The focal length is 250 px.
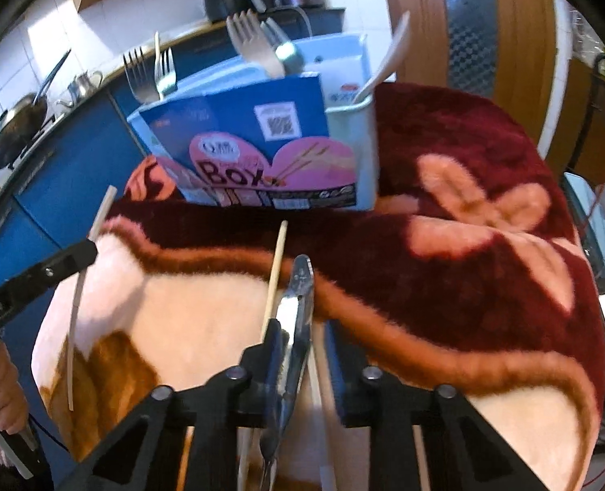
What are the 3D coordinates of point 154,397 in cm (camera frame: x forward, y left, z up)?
(5.8, 4.8, -4.7)

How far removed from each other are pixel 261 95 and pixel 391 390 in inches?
5.20

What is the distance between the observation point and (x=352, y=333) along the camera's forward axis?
4.78 inches

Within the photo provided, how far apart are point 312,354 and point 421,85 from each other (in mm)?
431

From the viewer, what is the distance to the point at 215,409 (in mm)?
57

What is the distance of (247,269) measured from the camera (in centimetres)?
16.0

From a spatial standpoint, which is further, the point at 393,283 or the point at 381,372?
the point at 393,283

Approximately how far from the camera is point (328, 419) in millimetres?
97

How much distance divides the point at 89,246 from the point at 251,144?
124 millimetres

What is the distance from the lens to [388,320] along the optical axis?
12.1 centimetres

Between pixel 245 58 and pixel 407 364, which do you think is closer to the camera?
pixel 407 364

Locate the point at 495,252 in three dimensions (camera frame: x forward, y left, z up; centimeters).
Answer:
(12.7, -12.6, -0.2)

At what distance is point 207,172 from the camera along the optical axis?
0.17 metres

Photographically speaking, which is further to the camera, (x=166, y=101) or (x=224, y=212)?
(x=224, y=212)

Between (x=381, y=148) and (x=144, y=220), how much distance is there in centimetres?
25.4

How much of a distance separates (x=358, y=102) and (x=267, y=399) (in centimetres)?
15.3

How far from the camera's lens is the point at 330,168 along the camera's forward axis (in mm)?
143

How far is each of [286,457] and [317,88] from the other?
6.84 inches

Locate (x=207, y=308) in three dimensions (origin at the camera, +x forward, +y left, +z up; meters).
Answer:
(0.148, 0.061, -0.040)

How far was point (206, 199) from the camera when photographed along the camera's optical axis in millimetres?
210

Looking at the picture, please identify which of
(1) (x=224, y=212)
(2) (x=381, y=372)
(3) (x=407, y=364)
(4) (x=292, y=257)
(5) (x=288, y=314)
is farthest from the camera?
(1) (x=224, y=212)

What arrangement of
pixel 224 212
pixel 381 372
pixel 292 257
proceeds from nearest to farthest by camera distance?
pixel 381 372, pixel 292 257, pixel 224 212

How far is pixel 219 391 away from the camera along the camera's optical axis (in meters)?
0.06
